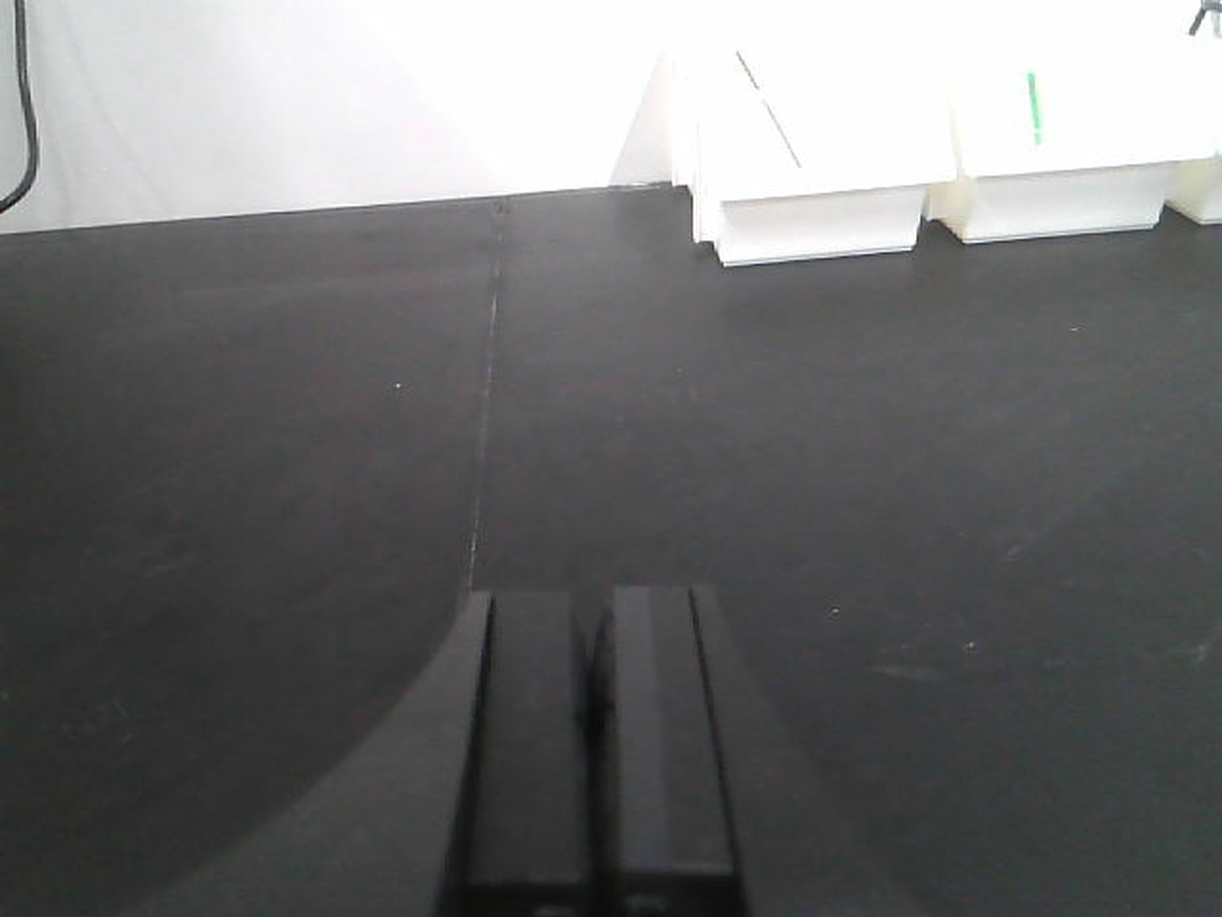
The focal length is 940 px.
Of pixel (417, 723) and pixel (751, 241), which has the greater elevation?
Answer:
pixel (417, 723)
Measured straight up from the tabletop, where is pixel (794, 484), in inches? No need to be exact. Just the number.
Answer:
0
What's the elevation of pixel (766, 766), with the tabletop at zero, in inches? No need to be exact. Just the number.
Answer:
7
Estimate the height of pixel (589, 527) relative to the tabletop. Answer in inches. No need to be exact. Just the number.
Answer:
0
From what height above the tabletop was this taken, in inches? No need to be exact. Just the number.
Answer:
9
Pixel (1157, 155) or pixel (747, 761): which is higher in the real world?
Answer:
pixel (747, 761)
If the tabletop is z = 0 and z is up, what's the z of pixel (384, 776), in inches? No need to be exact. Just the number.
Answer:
7
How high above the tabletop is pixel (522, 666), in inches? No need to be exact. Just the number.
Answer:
6
